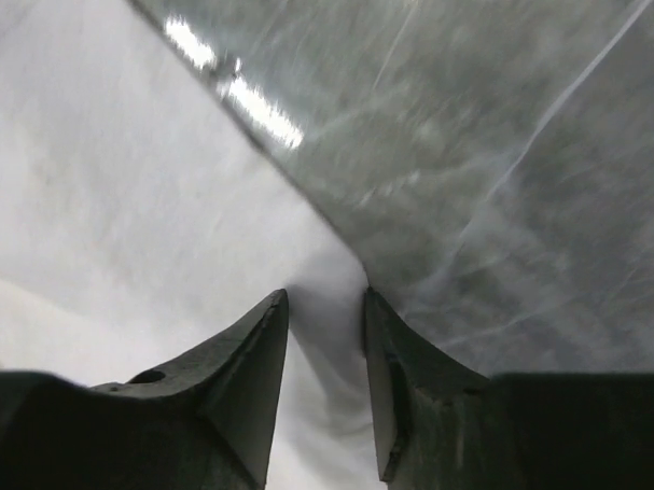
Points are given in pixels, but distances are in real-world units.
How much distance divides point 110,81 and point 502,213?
0.13 metres

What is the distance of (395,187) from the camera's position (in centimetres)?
13.0

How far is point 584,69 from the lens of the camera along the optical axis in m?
0.10

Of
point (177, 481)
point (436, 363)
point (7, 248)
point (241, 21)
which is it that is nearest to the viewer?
point (177, 481)

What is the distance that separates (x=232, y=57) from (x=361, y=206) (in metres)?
0.06

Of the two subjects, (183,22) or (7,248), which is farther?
(7,248)

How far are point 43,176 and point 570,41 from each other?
176mm

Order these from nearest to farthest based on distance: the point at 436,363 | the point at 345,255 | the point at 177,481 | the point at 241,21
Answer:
the point at 177,481 < the point at 436,363 < the point at 241,21 < the point at 345,255

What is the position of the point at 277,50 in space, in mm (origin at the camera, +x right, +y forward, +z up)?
(-14, 122, 56)

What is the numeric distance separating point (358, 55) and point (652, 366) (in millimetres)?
134

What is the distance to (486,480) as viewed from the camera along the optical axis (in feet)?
0.11

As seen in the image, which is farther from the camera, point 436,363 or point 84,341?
point 84,341

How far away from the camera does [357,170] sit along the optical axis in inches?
5.15

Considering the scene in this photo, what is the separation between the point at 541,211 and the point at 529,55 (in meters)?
0.04

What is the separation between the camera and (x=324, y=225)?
0.14m

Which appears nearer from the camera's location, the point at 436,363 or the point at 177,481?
the point at 177,481

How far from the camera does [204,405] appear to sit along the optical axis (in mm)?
62

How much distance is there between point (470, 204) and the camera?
126 mm

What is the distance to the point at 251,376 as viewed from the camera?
0.298ft

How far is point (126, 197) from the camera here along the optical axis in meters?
0.15

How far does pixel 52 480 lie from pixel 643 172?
0.446 feet

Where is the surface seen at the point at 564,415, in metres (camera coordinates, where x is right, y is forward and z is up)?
(0.018, 0.031, -0.013)

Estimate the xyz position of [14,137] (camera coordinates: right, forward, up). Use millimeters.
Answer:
(-113, 156, 39)
